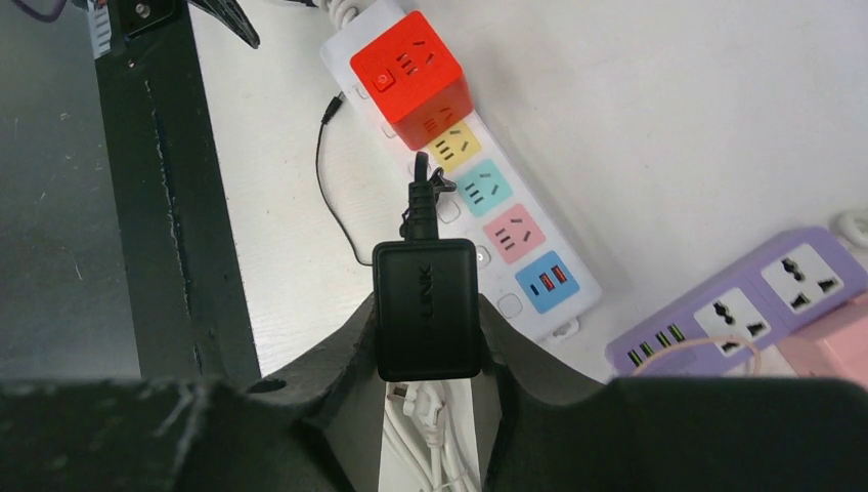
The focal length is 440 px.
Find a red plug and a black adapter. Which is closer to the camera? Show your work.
Red plug: at (407, 71), depth ≈ 28.9 cm
Black adapter: at (426, 289), depth ≈ 11.5 cm
Depths: 11.5 < 28.9
Answer: black adapter
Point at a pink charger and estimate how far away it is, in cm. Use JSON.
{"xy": [824, 351], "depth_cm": 24.7}
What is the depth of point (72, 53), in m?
0.487
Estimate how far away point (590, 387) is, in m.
0.073
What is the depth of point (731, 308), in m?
0.284
